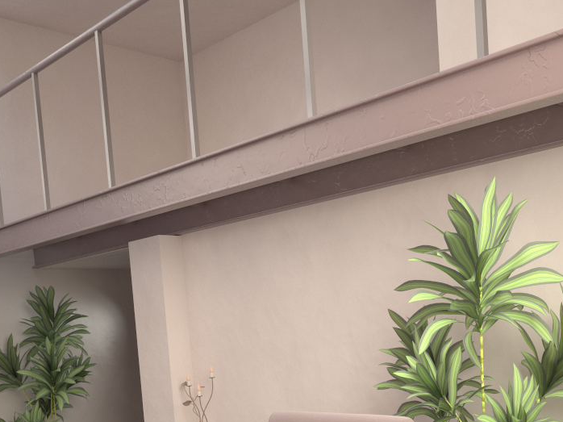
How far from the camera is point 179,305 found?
5220 millimetres

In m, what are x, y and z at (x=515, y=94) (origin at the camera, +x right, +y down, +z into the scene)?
(0.82, -0.40, 2.67)

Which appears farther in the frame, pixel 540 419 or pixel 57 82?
pixel 57 82

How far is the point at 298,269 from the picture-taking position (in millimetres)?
4438

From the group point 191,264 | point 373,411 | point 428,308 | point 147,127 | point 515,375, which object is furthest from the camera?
point 147,127

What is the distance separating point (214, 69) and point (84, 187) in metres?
1.83

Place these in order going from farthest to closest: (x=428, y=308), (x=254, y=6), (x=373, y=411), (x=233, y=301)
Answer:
(x=254, y=6)
(x=233, y=301)
(x=373, y=411)
(x=428, y=308)

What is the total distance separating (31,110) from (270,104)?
221 centimetres

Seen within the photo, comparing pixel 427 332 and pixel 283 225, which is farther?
pixel 283 225

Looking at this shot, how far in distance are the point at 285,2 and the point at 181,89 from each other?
1.79 meters

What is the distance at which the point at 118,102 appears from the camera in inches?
313

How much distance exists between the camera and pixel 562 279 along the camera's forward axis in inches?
107

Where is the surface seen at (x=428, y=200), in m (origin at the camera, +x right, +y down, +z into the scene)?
(0.74, -0.05, 3.77)

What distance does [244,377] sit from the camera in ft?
15.6

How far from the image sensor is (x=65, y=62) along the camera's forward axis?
764 cm

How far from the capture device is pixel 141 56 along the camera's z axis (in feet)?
27.1

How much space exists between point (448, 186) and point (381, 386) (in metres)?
1.07

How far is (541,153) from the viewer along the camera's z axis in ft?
11.0

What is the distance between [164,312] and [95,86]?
3411 mm

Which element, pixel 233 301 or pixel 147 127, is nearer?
pixel 233 301

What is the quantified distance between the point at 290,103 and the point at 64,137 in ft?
7.18

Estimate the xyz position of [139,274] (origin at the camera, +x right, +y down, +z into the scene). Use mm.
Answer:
(-1027, 463, 5387)

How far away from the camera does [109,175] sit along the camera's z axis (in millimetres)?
4683
